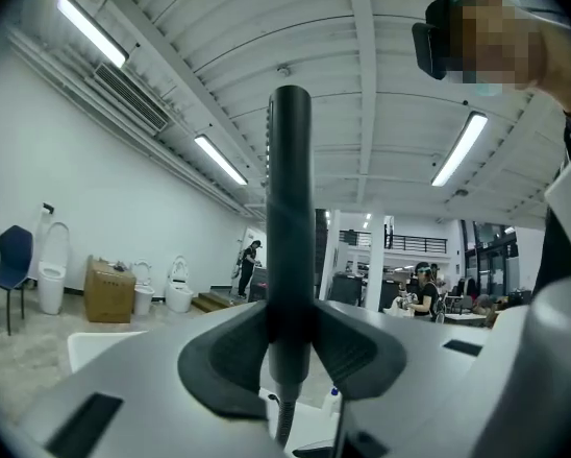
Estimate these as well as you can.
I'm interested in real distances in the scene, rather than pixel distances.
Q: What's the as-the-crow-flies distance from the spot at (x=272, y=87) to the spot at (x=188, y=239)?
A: They're about 3.115 meters apart.
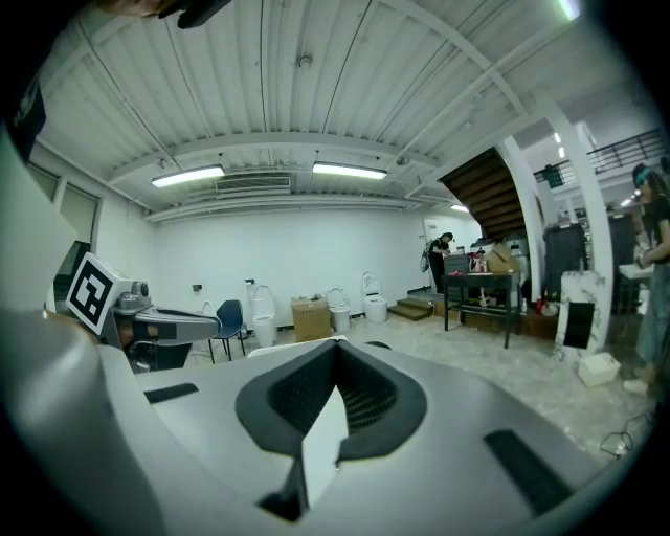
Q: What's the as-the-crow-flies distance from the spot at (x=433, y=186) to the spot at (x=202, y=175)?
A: They're about 4.086 meters apart.
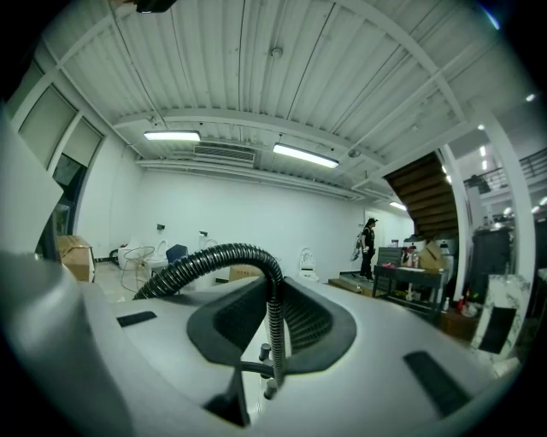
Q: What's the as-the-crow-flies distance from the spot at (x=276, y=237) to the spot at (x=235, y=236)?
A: They're about 0.938 meters apart.
